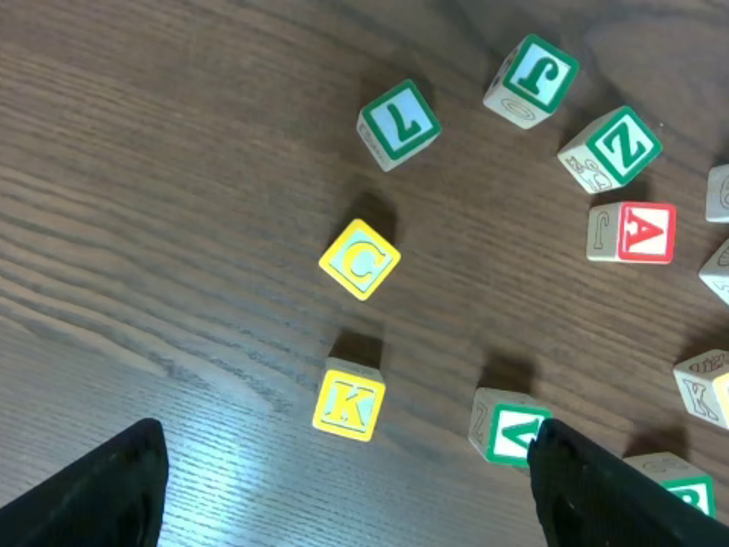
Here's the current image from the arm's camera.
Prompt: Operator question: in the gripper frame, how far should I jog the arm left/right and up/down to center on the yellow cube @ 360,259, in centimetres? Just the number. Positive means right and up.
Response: [0.8, -2.7]

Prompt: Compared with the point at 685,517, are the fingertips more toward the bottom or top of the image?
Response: top

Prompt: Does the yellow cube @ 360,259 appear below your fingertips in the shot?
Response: no

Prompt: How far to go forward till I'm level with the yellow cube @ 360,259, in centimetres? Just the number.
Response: 14.8

